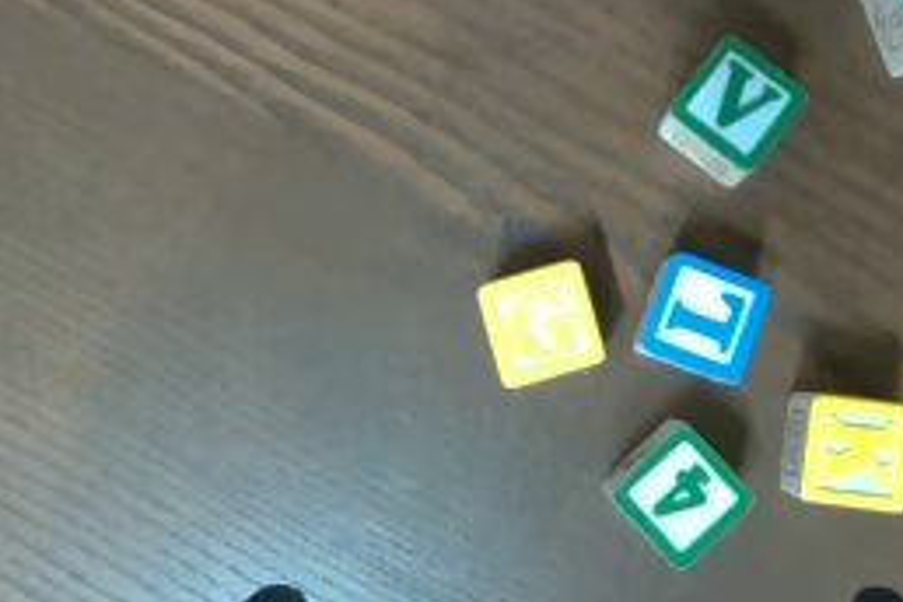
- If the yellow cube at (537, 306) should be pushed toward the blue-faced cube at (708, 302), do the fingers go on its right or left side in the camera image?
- Left
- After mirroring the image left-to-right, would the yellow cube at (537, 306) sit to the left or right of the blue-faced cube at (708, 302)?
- Right
